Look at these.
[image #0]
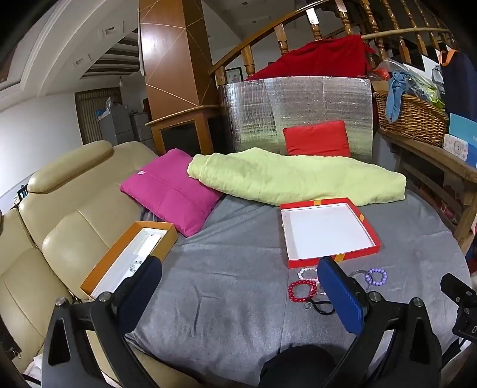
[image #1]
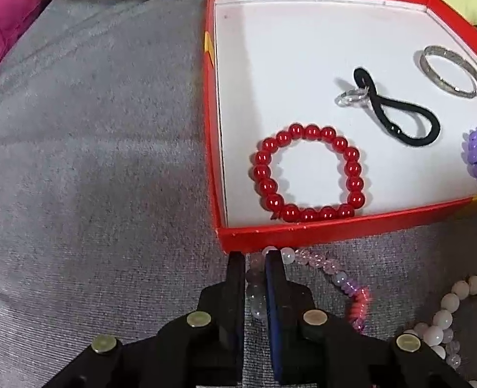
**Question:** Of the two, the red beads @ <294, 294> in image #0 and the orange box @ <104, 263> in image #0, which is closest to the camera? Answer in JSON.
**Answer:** {"value": "red beads"}

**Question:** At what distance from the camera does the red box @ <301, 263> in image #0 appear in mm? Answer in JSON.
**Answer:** {"value_mm": 415}

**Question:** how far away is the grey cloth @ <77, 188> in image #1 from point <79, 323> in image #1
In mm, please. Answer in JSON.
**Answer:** {"value_mm": 81}

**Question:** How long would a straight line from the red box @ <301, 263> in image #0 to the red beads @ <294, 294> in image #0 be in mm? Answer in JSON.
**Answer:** {"value_mm": 87}

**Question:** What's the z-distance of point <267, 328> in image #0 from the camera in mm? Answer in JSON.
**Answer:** {"value_mm": 304}

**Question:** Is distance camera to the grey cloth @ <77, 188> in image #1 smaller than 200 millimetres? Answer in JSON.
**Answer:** {"value": true}

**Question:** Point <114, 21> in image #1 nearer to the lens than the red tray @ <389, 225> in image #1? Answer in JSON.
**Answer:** {"value": false}

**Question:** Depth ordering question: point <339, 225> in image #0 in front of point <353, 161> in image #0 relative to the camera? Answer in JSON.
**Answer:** {"value": true}

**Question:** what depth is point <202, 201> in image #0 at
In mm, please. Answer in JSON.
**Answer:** {"value_mm": 694}

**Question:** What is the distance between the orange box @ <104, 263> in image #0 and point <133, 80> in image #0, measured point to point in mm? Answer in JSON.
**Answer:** {"value_mm": 5307}

